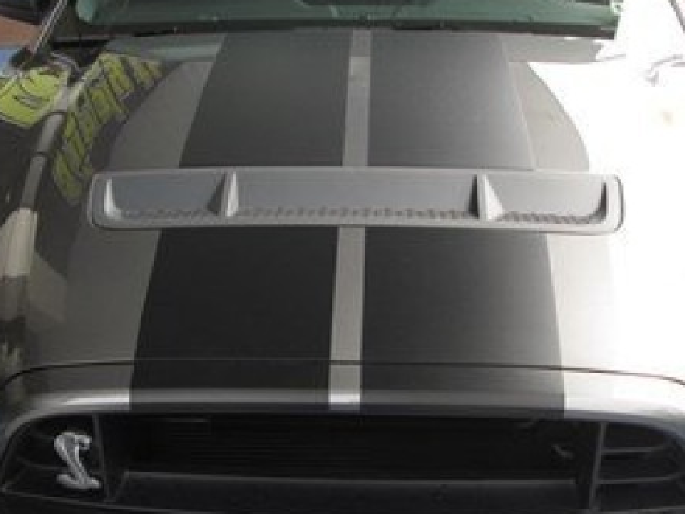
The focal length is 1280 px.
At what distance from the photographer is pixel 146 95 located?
105 inches

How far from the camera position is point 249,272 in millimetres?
1970

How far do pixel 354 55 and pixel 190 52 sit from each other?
0.38 m

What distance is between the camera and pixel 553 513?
5.95ft

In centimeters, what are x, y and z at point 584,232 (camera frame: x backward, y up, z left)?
(-208, 4, -39)

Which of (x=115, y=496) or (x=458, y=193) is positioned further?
(x=458, y=193)

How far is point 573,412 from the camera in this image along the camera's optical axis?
1764 mm

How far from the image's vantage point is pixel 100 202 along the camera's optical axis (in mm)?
2195

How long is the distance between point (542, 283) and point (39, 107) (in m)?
1.26

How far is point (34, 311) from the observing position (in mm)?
1955

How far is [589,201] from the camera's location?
7.14ft

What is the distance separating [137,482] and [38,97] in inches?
47.8

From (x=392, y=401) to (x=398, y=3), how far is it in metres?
1.67

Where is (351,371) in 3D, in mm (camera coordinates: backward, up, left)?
(-1798, -161, -13)

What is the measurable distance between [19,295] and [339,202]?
1.79 ft

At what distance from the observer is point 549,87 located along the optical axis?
8.77 feet

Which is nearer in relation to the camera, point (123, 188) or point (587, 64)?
point (123, 188)

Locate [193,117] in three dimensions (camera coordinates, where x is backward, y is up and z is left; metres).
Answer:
(-2.51, 0.27, 0.29)

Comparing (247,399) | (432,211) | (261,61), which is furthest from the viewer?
(261,61)

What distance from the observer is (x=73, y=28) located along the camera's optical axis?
10.6 feet

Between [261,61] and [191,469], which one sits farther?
[261,61]

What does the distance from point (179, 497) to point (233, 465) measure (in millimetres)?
98

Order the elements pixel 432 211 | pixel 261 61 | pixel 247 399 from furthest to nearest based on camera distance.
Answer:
1. pixel 261 61
2. pixel 432 211
3. pixel 247 399
